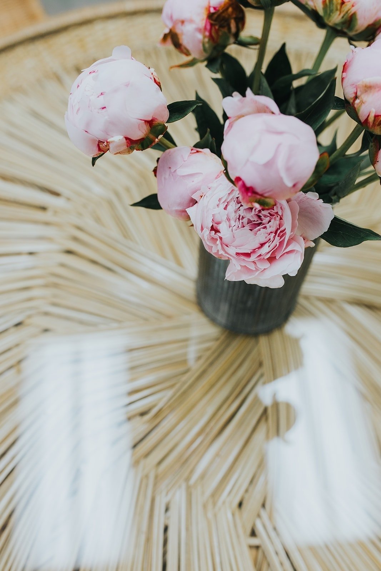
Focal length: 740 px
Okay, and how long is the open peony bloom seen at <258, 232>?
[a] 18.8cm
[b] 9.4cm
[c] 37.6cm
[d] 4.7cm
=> b
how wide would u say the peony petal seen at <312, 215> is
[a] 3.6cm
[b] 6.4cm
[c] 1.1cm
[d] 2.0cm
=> a
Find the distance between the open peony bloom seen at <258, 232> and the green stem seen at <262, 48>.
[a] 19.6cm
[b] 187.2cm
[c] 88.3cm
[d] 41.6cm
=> a
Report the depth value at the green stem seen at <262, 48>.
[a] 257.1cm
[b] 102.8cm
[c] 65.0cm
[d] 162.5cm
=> c
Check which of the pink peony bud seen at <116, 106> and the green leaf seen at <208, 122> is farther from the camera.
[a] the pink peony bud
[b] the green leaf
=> b
